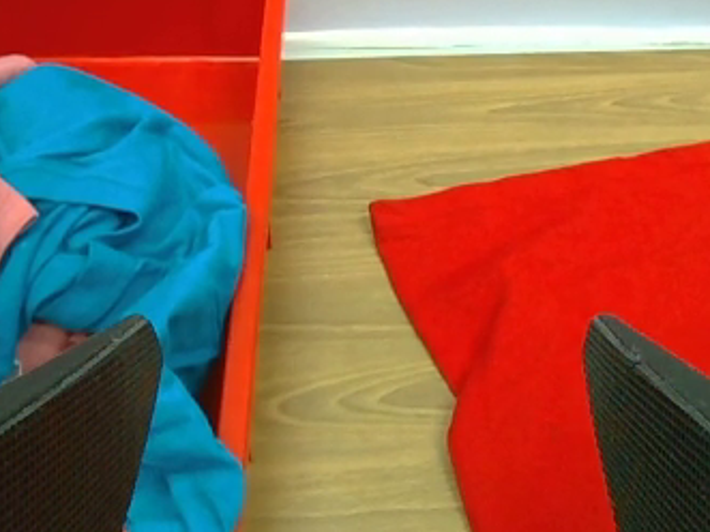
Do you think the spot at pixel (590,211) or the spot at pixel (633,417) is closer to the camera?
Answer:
Pretty sure it's the spot at pixel (633,417).
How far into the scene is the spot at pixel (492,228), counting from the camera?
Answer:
About 55.3 centimetres.
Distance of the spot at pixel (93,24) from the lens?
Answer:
Around 64.1 centimetres.
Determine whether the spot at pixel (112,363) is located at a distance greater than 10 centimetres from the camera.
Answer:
Yep.
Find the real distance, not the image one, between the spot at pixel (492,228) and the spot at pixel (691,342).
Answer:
Looks like 14.4 centimetres.
